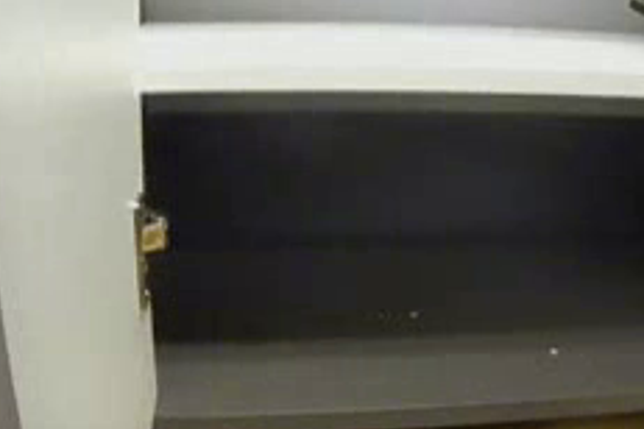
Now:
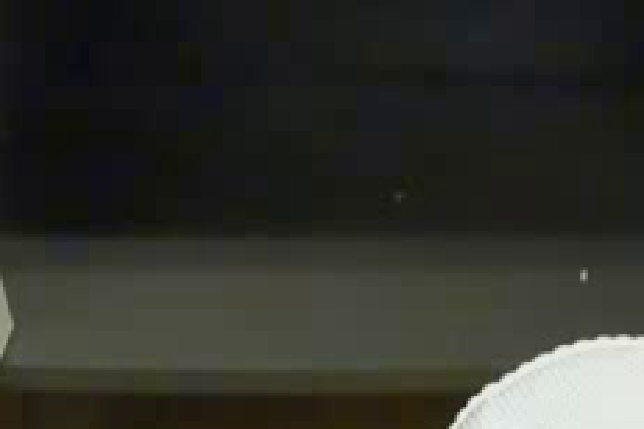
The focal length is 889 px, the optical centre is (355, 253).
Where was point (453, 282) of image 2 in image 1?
[463, 359]
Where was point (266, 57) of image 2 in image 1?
[290, 220]
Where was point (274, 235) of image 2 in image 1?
[330, 335]
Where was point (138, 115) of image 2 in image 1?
[200, 263]
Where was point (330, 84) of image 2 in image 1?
[342, 240]
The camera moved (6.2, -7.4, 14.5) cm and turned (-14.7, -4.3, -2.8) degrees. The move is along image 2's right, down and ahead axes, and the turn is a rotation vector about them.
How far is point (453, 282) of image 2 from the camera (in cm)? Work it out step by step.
Match in image 1: (463, 359)
Lens distortion: too large to triangulate
Depth by eye ≈ 37.1 cm
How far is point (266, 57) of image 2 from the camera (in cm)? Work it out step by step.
Match in image 1: (290, 220)
Lens distortion: too large to triangulate
Depth by eye ≈ 54.5 cm
